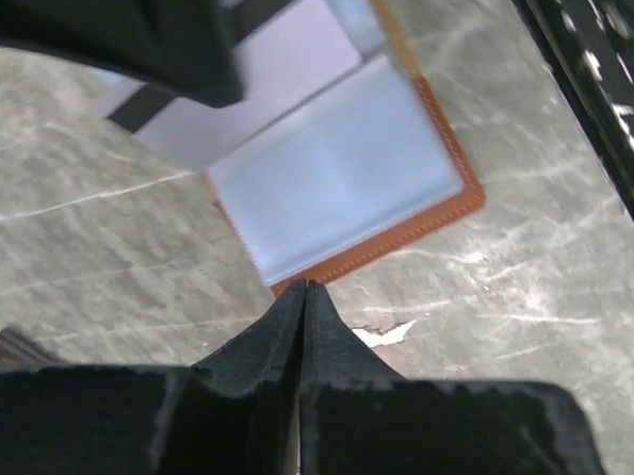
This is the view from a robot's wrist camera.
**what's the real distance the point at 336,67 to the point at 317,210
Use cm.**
5.6 cm

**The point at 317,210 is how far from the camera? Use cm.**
18.8 cm

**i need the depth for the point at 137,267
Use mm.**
239 mm

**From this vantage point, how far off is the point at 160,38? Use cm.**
14.0 cm

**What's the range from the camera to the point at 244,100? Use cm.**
17.6 cm

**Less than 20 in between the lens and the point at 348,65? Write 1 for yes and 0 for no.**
1

